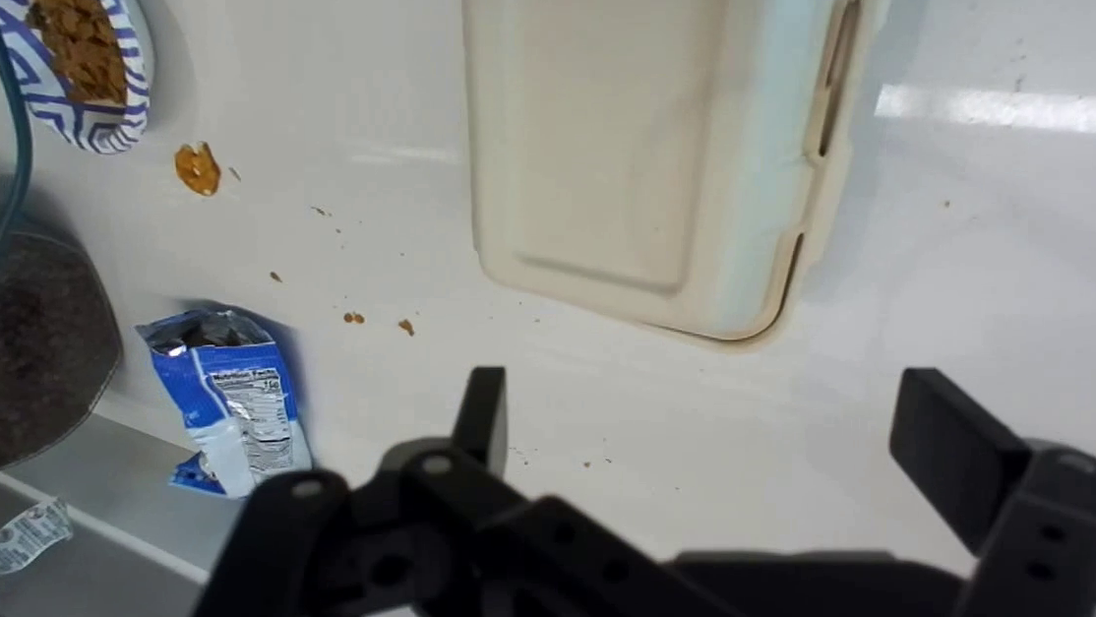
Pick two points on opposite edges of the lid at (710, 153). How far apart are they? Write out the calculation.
True size ≈ 14.7 cm
Edge pixels: (472, 153), (846, 153)
Size in the image = 846 − 472 = 374 px
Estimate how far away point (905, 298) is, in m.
0.323
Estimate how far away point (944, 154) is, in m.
0.288
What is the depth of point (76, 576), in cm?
60.9
